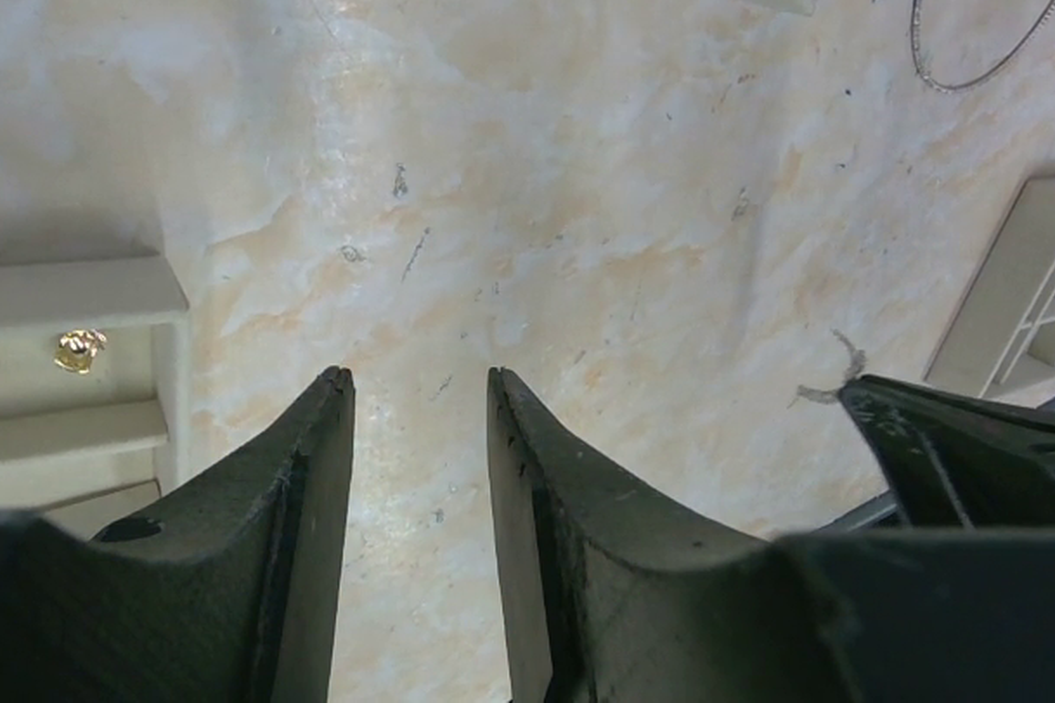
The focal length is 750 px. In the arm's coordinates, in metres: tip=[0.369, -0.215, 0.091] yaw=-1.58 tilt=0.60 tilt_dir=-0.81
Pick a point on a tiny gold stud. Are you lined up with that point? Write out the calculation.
Tiny gold stud: pixel (82, 355)
Spot straight below the gripper: (297, 246)
Gap right in the picture ≈ -0.061 m
Gap up in the picture ≈ -0.016 m
Picture right, in the arm's axes = (cos(yaw), sin(yaw)) = (cos(-1.58), sin(-1.58)) = (-0.009, -1.000)
Picture up, in the arm's axes = (-sin(yaw), cos(yaw)) = (1.000, -0.009)
Move = gap right × picture right + gap up × picture up = -0.061 × (-0.009, -1.000) + (-0.016) × (1.000, -0.009) = (-0.015, 0.061) m
Target = tip + move = (0.369, -0.215) + (-0.015, 0.061) = (0.354, -0.154) m
Length of the move = √((-0.015)² + 0.061²) = 0.063 m
Lined up (within 0.02 m)? 0.063 ≥ 0.02, so no
